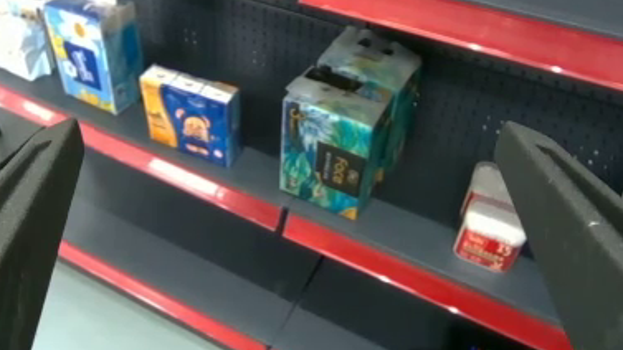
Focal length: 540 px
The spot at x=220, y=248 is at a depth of 117.3 cm.
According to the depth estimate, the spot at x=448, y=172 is 92.2 cm from the camera.
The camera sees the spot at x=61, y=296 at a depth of 116.4 cm.
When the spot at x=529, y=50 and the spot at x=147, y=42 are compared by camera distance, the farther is the spot at x=147, y=42.
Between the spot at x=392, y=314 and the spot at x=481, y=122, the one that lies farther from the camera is the spot at x=392, y=314.
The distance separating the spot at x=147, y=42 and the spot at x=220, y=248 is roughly 46.2 cm.
